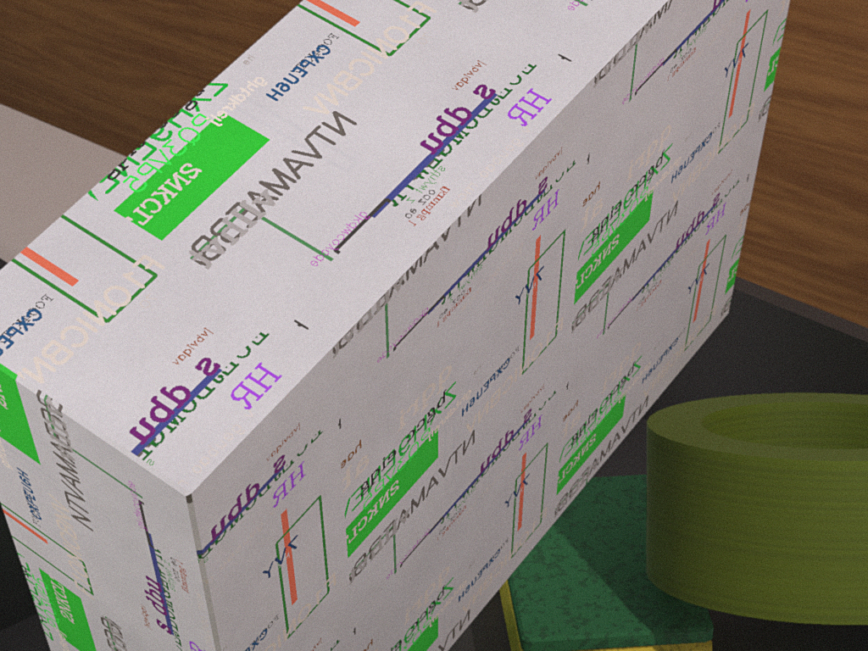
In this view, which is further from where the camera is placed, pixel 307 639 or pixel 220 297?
pixel 307 639

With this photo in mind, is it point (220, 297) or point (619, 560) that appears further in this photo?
point (619, 560)

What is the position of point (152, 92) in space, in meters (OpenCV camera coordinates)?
(-0.203, -0.167, 1.423)

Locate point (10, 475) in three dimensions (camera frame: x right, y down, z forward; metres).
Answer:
(-0.086, 0.031, 0.403)

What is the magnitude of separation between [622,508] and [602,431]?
0.452ft

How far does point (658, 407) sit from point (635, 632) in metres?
0.176

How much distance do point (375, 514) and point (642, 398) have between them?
15.3 centimetres

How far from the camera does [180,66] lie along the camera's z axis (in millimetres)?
1387

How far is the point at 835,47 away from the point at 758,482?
470 mm

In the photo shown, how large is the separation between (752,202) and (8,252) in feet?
1.290

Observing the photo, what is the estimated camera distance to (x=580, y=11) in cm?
41.8

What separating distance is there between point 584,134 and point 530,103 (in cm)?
2.1

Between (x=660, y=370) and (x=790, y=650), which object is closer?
(x=660, y=370)

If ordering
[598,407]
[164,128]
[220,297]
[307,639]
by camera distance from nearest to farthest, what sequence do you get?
[220,297] < [164,128] < [307,639] < [598,407]

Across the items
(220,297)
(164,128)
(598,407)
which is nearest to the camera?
(220,297)

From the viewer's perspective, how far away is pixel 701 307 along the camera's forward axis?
0.566 meters

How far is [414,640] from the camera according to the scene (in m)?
0.499

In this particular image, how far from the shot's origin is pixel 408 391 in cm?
40.9

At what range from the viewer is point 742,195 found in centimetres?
54.2

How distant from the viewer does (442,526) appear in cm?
47.2

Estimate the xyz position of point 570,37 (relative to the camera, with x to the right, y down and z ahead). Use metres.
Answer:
(0.029, -0.060, 0.414)

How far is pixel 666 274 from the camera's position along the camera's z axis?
0.521m

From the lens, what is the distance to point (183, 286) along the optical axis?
0.375m
